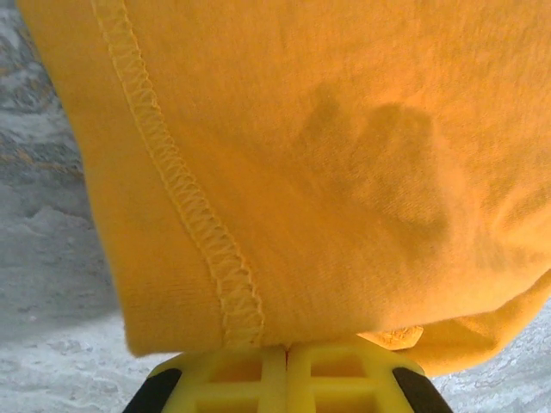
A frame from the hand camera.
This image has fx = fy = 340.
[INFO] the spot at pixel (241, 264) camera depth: 6.6 centimeters
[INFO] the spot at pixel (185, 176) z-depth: 7.3 centimeters
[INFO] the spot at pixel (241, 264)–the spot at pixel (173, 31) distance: 5.9 centimeters
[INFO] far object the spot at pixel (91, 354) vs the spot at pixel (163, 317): the spot at pixel (91, 354)
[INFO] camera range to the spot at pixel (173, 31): 8.2 centimeters
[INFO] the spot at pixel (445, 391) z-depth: 17.9 centimeters
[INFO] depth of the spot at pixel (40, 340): 9.2 centimeters
